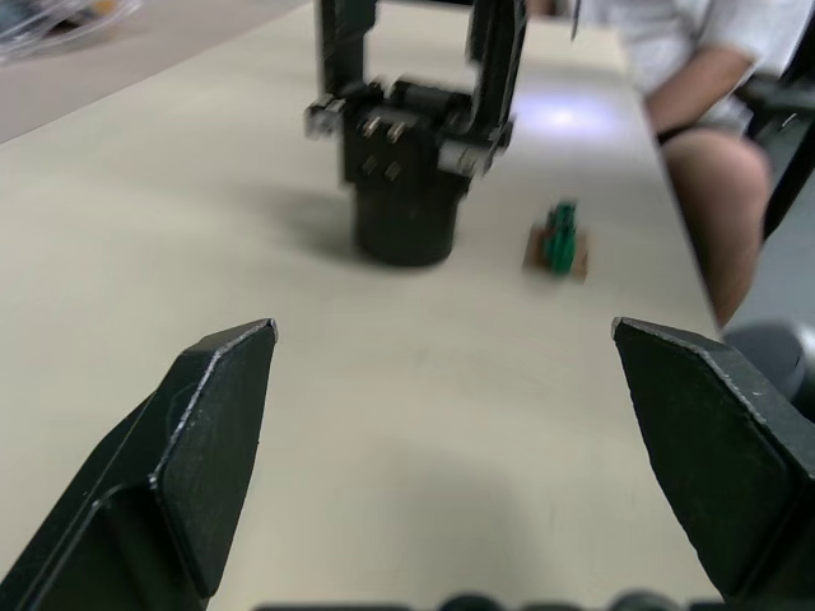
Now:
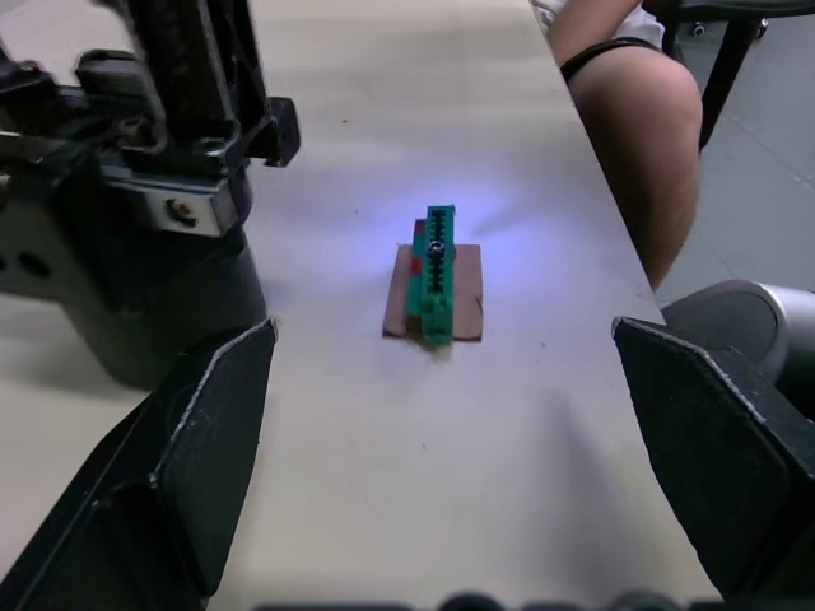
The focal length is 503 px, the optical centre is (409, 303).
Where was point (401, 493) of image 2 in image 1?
[536, 339]
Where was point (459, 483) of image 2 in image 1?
[568, 340]
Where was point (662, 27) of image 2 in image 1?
[745, 118]
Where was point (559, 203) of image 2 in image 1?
[641, 218]
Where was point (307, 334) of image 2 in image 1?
[476, 259]
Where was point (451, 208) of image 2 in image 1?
[575, 202]
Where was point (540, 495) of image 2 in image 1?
[615, 353]
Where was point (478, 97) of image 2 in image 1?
[587, 145]
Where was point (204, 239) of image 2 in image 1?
[456, 182]
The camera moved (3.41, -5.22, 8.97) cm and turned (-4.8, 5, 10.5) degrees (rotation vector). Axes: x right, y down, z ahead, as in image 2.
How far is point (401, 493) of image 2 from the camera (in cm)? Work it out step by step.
In image 1: (536, 339)
Lens distortion: small
Without the rotation = (536, 339) rotated by (4.8, -5, -10.5) degrees = (491, 277)
Parallax in y = 277 - 493 = -216 px
Pixels from centre = 277 - 303 = -26 px
Depth = (focal length × move down - pixels from centre × move ahead) / parallax = (503 × (-5.22) - (-26) × 8.97) / (-216) = (-2625.66 - (-233.22)) / (-216) = -2392.44 / (-216) = 11.1 cm
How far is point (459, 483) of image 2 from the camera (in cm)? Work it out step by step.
In image 1: (568, 340)
Lens distortion: small
Without the rotation = (568, 340) rotated by (4.8, -5, -10.5) degrees = (521, 273)
Parallax in y = 273 - 483 = -210 px
Pixels from centre = 273 - 303 = -30 px
Depth = (focal length × move down - pixels from centre × move ahead) / parallax = (503 × (-5.22) - (-30) × 8.97) / (-210) = (-2625.66 - (-269.1)) / (-210) = -2356.56 / (-210) = 11.2 cm
